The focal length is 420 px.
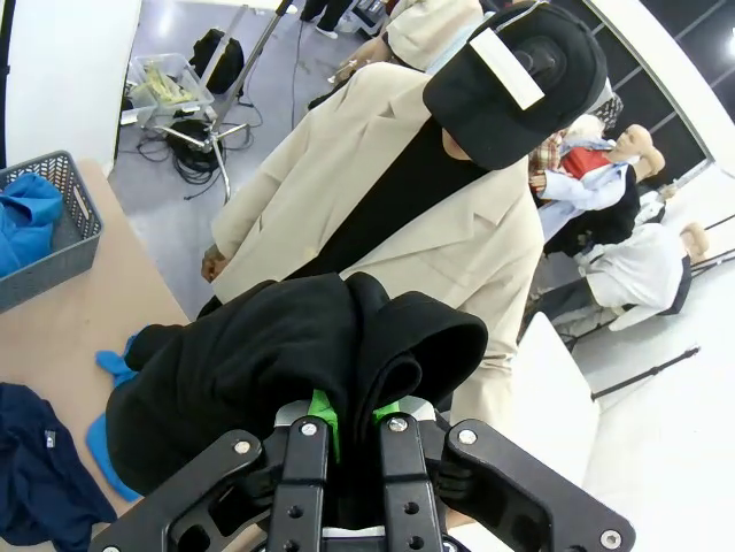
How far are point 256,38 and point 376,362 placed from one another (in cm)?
371.9

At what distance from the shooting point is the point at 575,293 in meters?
2.875

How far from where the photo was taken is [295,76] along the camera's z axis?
3108 millimetres

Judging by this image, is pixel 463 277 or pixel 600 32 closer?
pixel 463 277

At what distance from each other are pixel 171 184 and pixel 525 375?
6.059ft

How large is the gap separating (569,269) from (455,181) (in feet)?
10.498

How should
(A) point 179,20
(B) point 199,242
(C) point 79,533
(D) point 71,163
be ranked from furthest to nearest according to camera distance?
(A) point 179,20 > (B) point 199,242 > (D) point 71,163 > (C) point 79,533

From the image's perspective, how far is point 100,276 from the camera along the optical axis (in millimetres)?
701

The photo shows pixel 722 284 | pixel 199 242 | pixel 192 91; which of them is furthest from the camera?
pixel 722 284

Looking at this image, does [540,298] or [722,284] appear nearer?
[722,284]

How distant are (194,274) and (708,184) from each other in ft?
19.856

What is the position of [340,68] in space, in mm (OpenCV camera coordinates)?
(-258, -2029, 3539)

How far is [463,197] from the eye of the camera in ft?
1.954

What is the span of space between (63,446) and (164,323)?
0.317 m

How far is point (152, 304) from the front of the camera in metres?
0.747

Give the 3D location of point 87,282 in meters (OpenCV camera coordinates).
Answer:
(-0.537, -0.009, 0.679)

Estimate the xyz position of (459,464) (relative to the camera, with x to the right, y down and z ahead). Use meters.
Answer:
(0.022, 0.043, 0.093)

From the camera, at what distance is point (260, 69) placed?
2870 mm

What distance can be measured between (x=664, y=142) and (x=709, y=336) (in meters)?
3.896

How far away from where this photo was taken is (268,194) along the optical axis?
794 millimetres

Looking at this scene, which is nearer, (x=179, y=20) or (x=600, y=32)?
(x=179, y=20)

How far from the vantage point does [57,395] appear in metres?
0.556

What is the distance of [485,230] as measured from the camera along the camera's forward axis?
605mm
